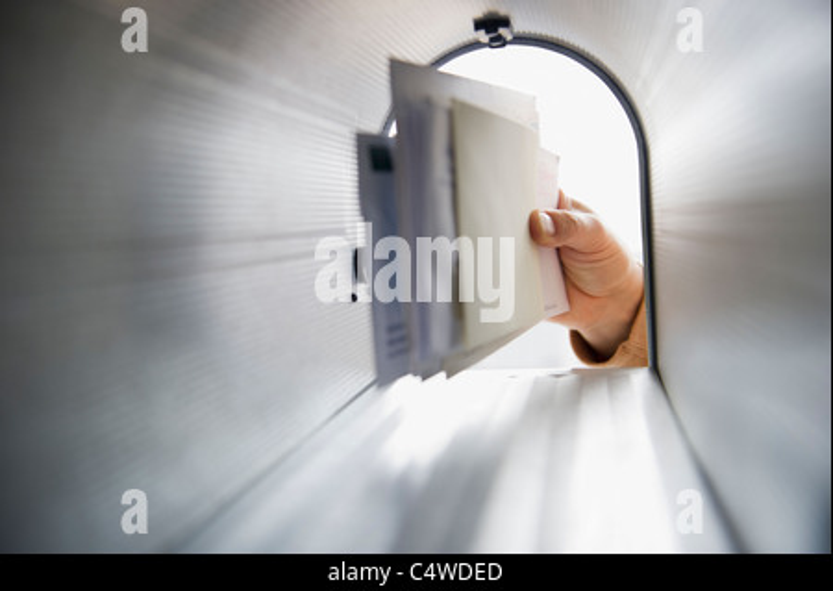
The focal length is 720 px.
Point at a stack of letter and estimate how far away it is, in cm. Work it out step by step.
Pixel: (454, 225)
Edge pixels: (450, 373), (458, 76)
Size in pixels = sqrt((458 - 450)**2 + (373 - 76)**2) = 297 px
Actual size ~ 15.0 cm
Depth = focal length * actual size / size in pixels = 720 * 15.0 / 297 = 36.4 cm
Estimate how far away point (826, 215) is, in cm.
21.1
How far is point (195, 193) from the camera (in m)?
0.309
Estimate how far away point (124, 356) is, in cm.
26.8
